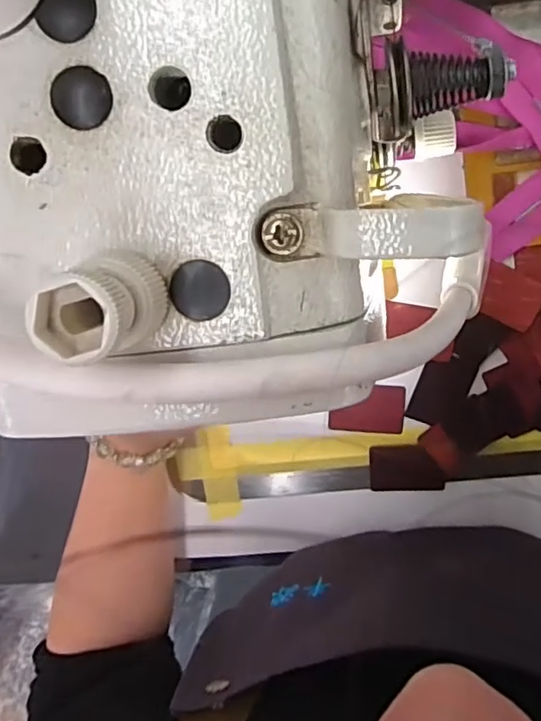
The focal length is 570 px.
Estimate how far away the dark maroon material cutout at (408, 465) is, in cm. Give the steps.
Opposite edges: (369, 477), (447, 476)
Actual span ~ 5.5 cm
Apparent span = sqrt((447 - 369)**2 + (477 - 476)**2) = 78 px
Depth = focal length * actual span / apparent span = 570 * 5.5 / 78 = 40.2 cm
